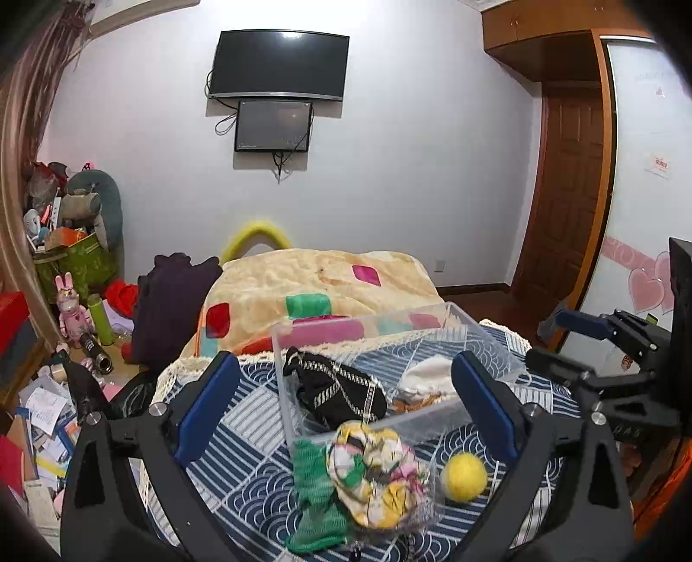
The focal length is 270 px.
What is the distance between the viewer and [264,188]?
1374 mm

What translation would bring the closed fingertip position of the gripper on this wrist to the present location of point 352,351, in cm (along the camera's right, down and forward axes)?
(0.9, 6.4, 22.9)

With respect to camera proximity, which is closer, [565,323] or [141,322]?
[565,323]

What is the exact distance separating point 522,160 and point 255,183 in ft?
6.904

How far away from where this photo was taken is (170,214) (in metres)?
1.259

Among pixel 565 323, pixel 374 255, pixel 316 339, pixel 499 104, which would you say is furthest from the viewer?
pixel 499 104

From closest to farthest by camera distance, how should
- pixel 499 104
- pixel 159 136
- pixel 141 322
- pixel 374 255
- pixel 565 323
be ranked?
pixel 565 323 → pixel 141 322 → pixel 374 255 → pixel 159 136 → pixel 499 104

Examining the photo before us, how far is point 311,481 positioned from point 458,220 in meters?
1.975

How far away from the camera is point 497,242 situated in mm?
2035

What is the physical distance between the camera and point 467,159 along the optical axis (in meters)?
1.624

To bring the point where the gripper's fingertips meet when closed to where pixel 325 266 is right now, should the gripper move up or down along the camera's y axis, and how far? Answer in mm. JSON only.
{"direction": "up", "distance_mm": 77}

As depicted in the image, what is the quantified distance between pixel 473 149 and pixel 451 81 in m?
0.528

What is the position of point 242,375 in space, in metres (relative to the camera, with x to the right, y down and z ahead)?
(-0.138, 0.128, 0.320)

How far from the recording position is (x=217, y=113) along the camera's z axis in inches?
43.72

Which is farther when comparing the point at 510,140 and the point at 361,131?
the point at 510,140

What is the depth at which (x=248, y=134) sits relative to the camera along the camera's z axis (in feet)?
3.799

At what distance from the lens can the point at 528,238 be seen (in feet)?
6.368

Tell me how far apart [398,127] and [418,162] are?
26.6 centimetres

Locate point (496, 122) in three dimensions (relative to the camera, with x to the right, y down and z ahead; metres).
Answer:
(1.159, -1.213, 1.546)

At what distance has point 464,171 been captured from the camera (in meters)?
1.659

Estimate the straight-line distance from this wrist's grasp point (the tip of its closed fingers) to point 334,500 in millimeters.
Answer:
116

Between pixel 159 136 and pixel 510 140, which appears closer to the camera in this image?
pixel 159 136

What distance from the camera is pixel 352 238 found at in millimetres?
1659

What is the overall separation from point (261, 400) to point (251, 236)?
51.32 inches

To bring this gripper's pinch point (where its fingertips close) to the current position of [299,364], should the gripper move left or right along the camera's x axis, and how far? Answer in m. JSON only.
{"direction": "left", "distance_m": 0.048}

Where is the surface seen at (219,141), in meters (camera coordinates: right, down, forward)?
(-0.684, -0.750, 1.185)

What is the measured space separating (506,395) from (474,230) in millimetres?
2108
